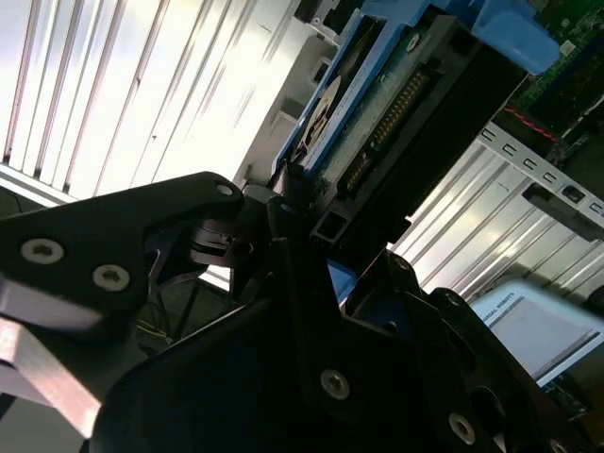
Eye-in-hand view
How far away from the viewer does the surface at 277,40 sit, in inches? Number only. 16.1
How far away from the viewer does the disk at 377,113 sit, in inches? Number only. 4.3
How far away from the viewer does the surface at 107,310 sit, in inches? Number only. 2.5
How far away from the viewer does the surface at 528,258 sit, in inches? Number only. 21.4
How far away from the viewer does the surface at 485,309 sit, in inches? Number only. 21.5
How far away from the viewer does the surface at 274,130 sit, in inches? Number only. 17.9
